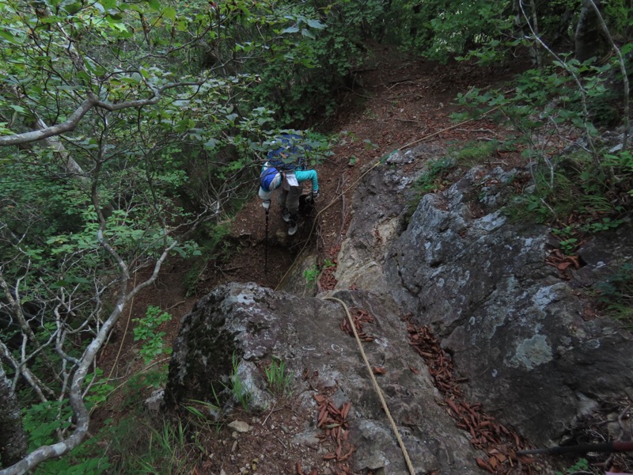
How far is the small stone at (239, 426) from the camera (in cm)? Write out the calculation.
Endpoints: (229, 422), (250, 430)
True size: about 13.9 cm
Size in the image = sqrt((250 - 229)^2 + (430 - 422)^2) = 22 px
Focal length: about 310 px
Distance = focal length * true size / size in the image = 310 * 13.9 / 22 = 195.9 cm
